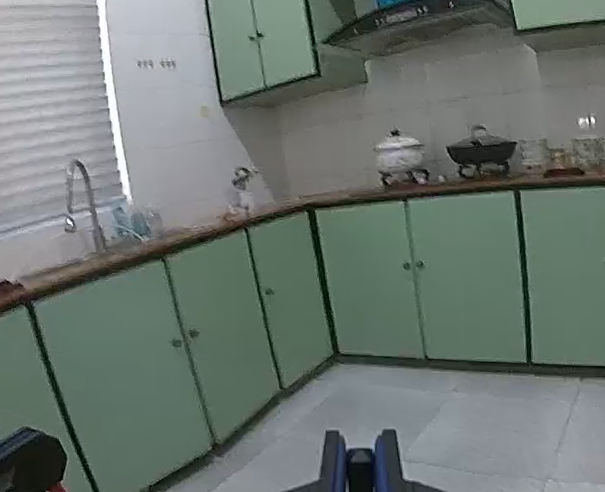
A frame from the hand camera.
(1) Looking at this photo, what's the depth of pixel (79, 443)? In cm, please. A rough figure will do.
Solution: The depth is 138 cm.
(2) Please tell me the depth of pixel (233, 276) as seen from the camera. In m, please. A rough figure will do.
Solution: Depth: 1.94 m.
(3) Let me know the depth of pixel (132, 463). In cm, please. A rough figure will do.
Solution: It's about 151 cm away.
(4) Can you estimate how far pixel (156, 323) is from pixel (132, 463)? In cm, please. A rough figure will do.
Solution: About 46 cm, straight-line.
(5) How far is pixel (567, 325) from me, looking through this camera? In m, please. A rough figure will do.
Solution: Its depth is about 1.78 m.
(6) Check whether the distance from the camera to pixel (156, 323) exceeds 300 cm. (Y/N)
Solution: N
